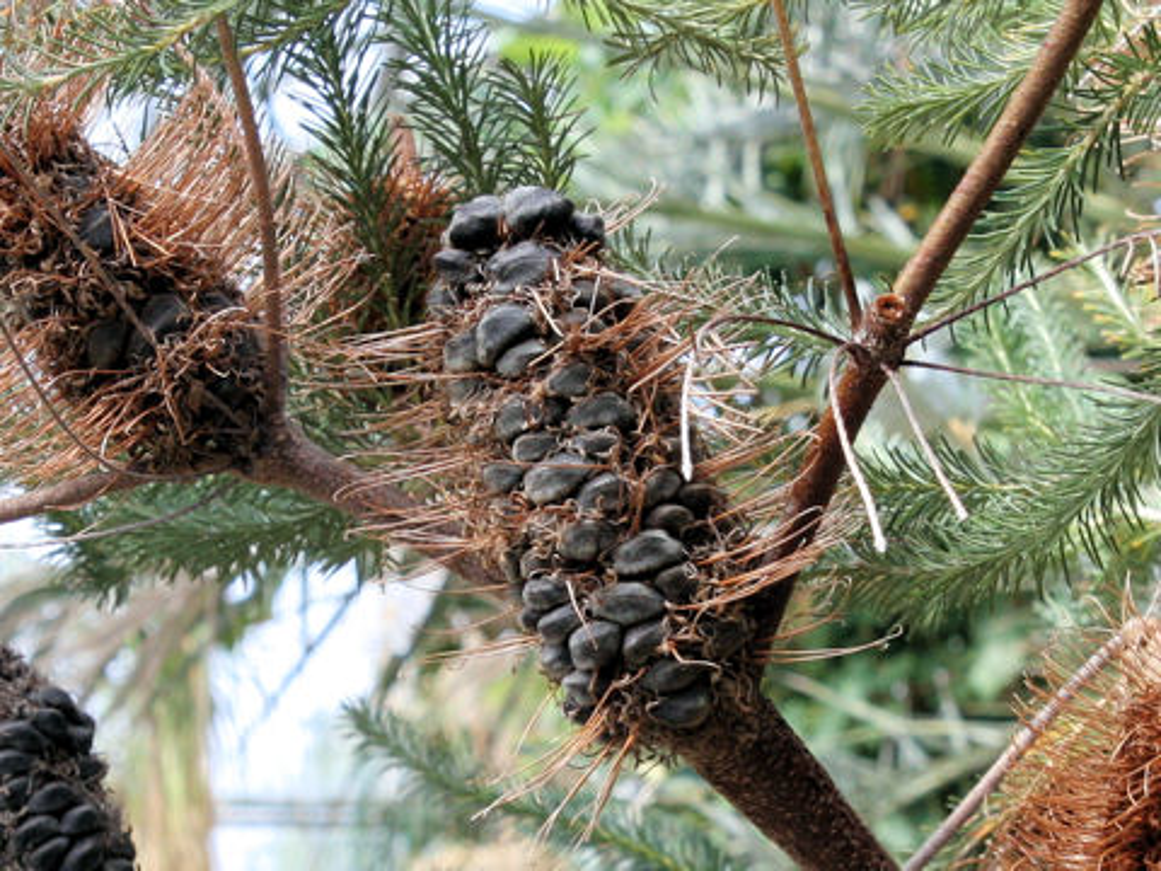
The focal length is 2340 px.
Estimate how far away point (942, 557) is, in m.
0.654
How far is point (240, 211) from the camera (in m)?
0.642
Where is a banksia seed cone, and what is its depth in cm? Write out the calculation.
Position in the image: (593, 470)
Edges: (497, 199), (685, 727)
Apparent span = √((685 − 497)² + (727 − 199)²) = 560 px
True span ≈ 14.0 cm
Distance = focal length × true span / apparent span = 2340 × 14.0 / 560 = 58.5 cm
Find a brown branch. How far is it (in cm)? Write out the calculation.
Position in the image: (264, 223)
Edges: (221, 15), (284, 412)
Apparent span = √((284 − 221)² + (412 − 15)²) = 402 px
True span ≈ 11.0 cm
Distance = focal length × true span / apparent span = 2340 × 11.0 / 402 = 64.0 cm
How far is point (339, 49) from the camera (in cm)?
65.5
